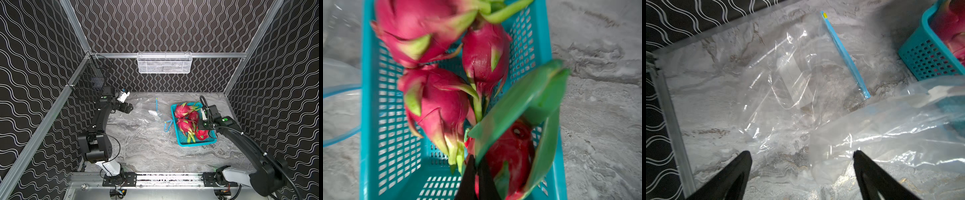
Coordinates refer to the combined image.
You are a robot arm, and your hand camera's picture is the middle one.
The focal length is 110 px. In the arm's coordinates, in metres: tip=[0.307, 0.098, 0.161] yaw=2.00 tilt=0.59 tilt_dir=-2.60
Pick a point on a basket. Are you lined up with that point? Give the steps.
Basket: at (369, 104)
Spot straight below the gripper: (479, 162)
Error right in the image ≈ -0.159 m
Error up in the image ≈ 0.049 m
Image right, in the arm's axes = (cos(yaw), sin(yaw)) = (cos(2.00), sin(2.00)) = (-0.416, 0.909)
Image up, in the arm's axes = (-sin(yaw), cos(yaw)) = (-0.909, -0.416)
Move = error right · image right + error up · image up = -0.159 · (-0.416, 0.909) + 0.049 · (-0.909, -0.416) = (0.022, -0.165) m
Target = tip + move = (0.307, 0.098) + (0.022, -0.165) = (0.329, -0.067) m
Distance to move = √(0.022² + (-0.165)²) = 0.166 m
Lined up (within 0.02 m)? 0.166 ≥ 0.02, so no
